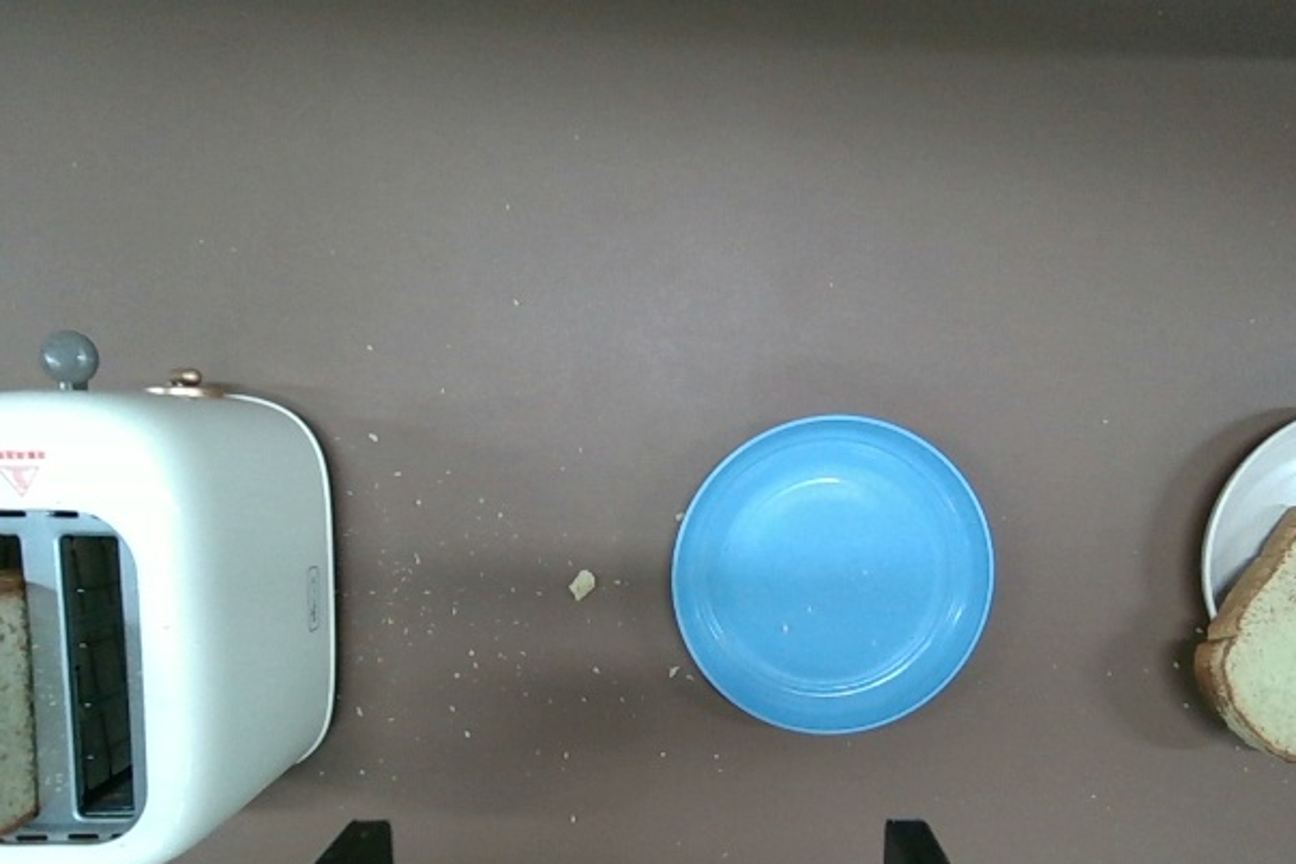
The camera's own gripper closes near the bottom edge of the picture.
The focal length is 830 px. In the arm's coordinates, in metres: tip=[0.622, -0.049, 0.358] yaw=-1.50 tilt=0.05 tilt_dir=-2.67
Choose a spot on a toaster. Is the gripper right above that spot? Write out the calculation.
Toaster: pixel (168, 526)
Spot straight below the gripper: (665, 543)
Error right in the picture ~ -0.212 m
Error up in the picture ~ 0.038 m
Picture right, in the arm's axes = (cos(yaw), sin(yaw)) = (cos(-1.50), sin(-1.50)) = (0.071, -0.997)
Picture up, in the arm's axes = (-sin(yaw), cos(yaw)) = (0.997, 0.071)
Move = error right * picture right + error up * picture up = -0.212 * (0.071, -0.997) + 0.038 * (0.997, 0.071) = (0.023, 0.214) m
Goal = tip + move = (0.622, -0.049) + (0.023, 0.214) = (0.645, 0.165) m
Length of the move = sqrt(0.023**2 + 0.214**2) = 0.215 m
Lined up (within 0.02 m)? 0.215 >= 0.02, so no
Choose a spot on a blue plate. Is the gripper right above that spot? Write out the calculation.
Blue plate: pixel (831, 558)
Spot straight below the gripper: (665, 543)
Error right in the picture ~ 0.103 m
Error up in the picture ~ -0.011 m
Picture right, in the arm's axes = (cos(yaw), sin(yaw)) = (cos(-1.50), sin(-1.50)) = (0.071, -0.997)
Picture up, in the arm's axes = (-sin(yaw), cos(yaw)) = (0.997, 0.071)
Move = error right * picture right + error up * picture up = 0.103 * (0.071, -0.997) + (-0.011) * (0.997, 0.071) = (-0.004, -0.103) m
Goal = tip + move = (0.622, -0.049) + (-0.004, -0.103) = (0.618, -0.152) m
Length of the move = sqrt((-0.004)**2 + (-0.103)**2) = 0.103 m
Lined up (within 0.02 m)? 0.103 >= 0.02, so no
